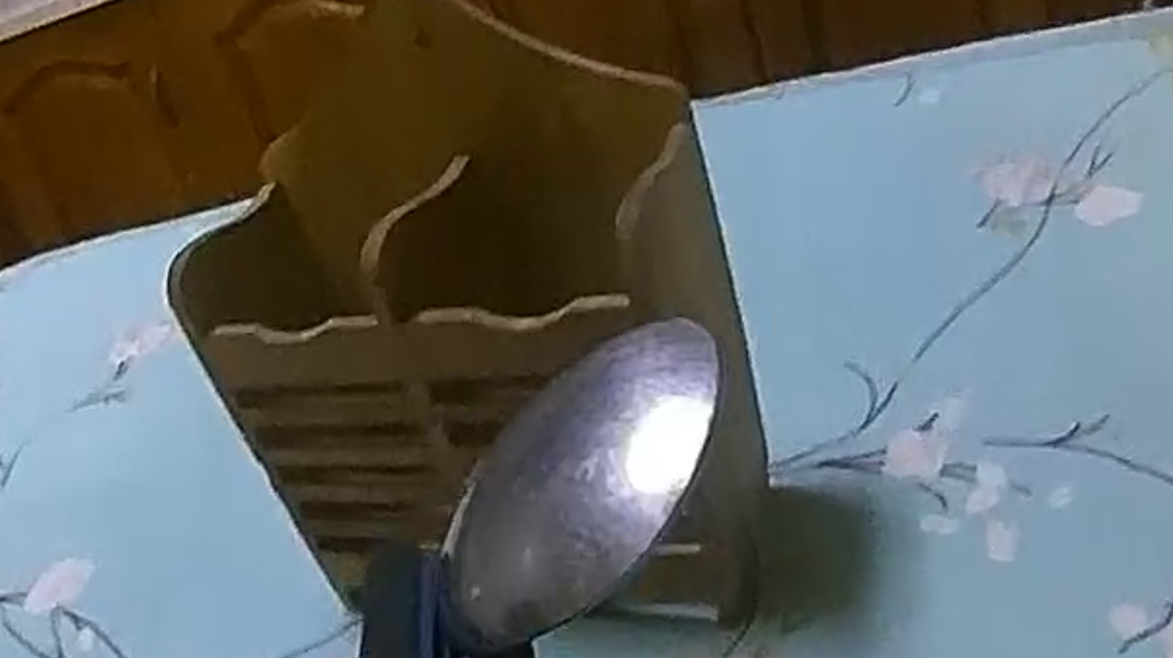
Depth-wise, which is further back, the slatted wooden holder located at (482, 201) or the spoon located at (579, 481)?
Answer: The slatted wooden holder is further away.
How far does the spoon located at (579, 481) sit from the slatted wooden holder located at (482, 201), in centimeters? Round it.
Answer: About 25cm, straight-line.
